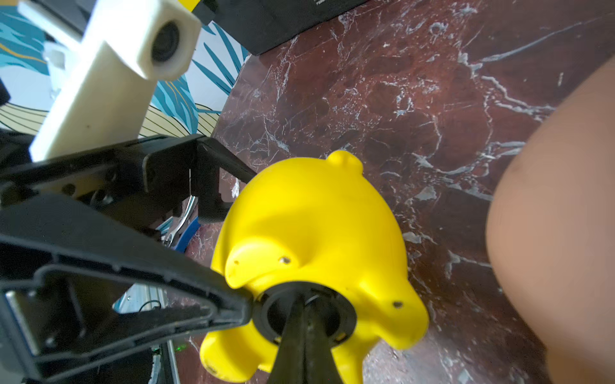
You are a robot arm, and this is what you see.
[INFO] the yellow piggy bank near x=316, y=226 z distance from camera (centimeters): 7.9
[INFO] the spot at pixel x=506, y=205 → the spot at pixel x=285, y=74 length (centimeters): 35.1
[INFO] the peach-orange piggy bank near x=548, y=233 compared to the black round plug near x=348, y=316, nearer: peach-orange piggy bank
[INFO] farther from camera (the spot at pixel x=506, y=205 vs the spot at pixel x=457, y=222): spot at pixel x=457, y=222
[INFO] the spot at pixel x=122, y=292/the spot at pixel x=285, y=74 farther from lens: spot at pixel x=285, y=74
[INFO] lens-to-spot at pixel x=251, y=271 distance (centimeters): 7.1
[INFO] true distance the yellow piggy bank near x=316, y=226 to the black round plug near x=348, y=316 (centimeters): 3.7
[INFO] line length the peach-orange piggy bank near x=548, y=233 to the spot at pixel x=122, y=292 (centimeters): 15.8
